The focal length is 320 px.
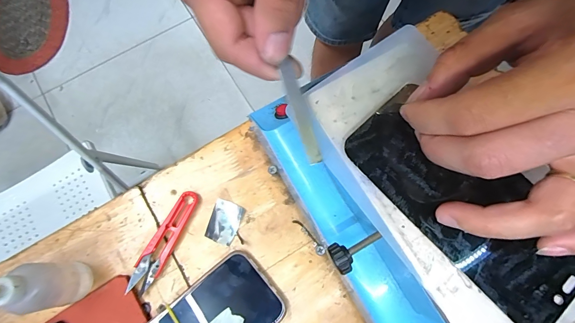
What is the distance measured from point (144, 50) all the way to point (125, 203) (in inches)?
39.72

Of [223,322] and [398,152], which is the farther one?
[223,322]

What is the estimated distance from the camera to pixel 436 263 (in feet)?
0.57

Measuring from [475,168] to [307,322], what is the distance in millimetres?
213

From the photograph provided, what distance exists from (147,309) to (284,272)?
0.13 m

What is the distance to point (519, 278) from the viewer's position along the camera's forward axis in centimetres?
17.1

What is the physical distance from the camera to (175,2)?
1.23 metres

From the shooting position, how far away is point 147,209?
12.48 inches

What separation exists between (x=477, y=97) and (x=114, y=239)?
0.32 m

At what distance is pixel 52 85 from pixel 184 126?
46.4cm

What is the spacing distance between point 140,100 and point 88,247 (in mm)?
904

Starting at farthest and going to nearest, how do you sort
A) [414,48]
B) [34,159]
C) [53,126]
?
1. [34,159]
2. [53,126]
3. [414,48]

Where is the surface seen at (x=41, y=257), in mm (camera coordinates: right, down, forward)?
(-231, 90, 301)

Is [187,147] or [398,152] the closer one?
[398,152]

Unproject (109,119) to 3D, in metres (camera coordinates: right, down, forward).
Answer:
(-0.591, -0.139, 1.066)

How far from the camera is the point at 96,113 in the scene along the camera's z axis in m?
1.06

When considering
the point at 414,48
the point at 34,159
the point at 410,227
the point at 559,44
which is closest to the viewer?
the point at 559,44

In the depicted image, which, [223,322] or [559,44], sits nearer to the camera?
[559,44]

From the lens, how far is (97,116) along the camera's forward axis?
106.3 cm

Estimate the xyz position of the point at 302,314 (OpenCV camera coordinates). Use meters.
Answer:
(0.014, 0.139, 0.292)

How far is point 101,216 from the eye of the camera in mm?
315

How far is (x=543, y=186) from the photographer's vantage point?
146 millimetres

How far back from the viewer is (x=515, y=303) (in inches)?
6.63
